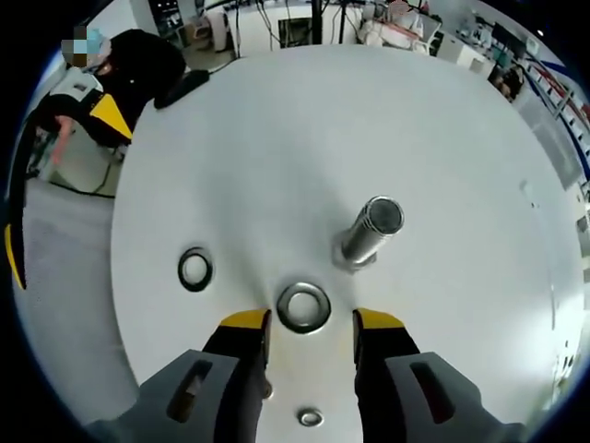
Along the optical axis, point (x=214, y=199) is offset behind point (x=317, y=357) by 4.5 cm.
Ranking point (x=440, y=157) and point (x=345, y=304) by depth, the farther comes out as point (x=440, y=157).
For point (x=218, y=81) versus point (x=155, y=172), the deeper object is point (x=218, y=81).
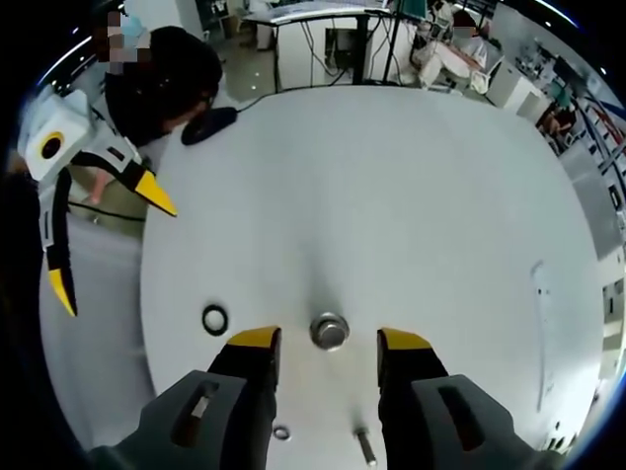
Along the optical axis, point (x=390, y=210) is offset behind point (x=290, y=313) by 3.9 cm.
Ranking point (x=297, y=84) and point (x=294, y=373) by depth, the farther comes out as point (x=297, y=84).
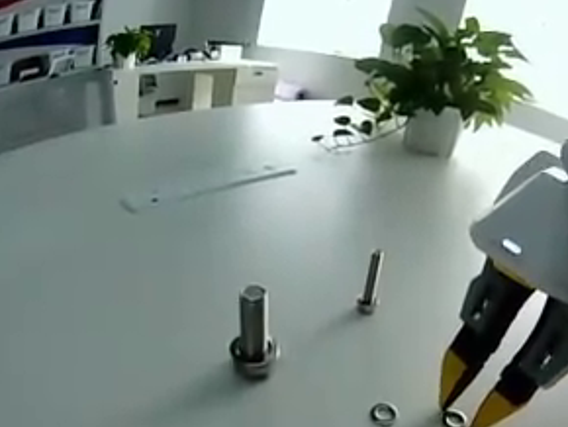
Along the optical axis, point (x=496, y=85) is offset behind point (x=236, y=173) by 14.0 cm.
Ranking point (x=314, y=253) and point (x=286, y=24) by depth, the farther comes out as point (x=286, y=24).
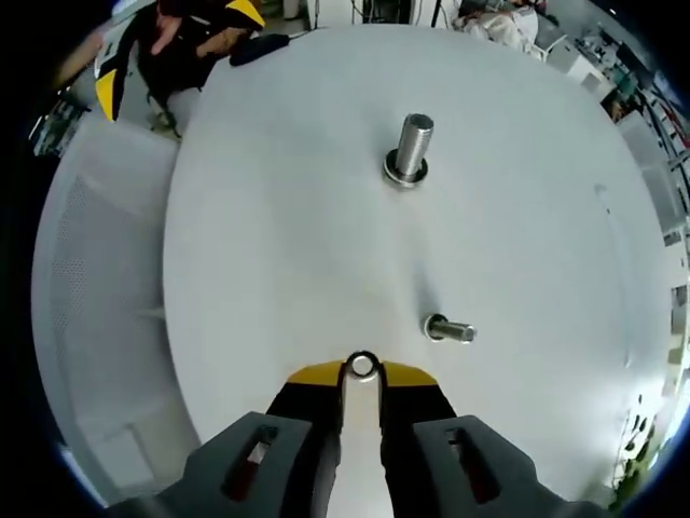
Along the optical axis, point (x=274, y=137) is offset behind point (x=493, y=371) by 5.2 cm.
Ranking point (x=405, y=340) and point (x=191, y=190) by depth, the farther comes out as point (x=191, y=190).
